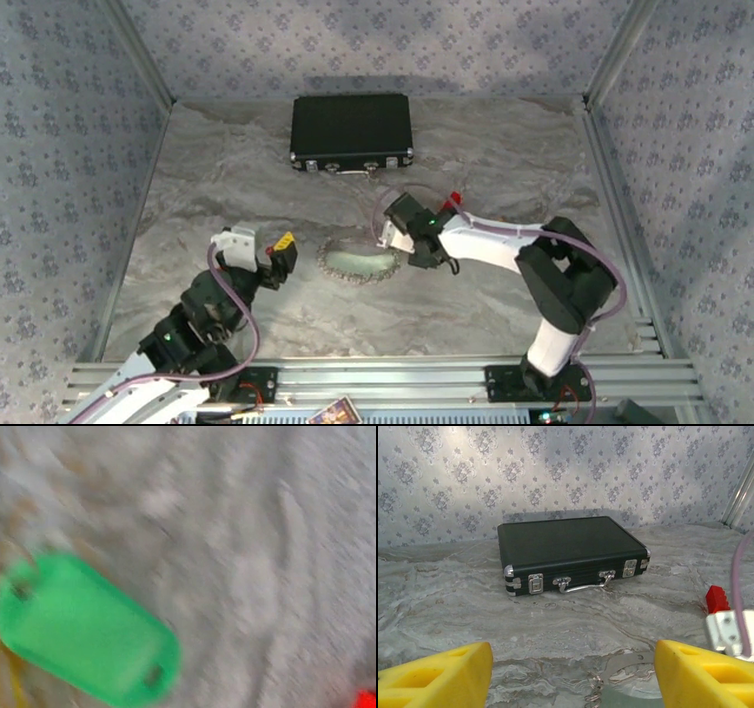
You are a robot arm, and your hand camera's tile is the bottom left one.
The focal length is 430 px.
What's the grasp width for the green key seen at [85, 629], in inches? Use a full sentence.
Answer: A gripper closing on the green key seen at [85, 629] needs an opening of about 0.9 inches.
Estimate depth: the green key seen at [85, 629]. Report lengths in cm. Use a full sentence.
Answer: The camera is separated from the green key seen at [85, 629] by 8.8 centimeters.
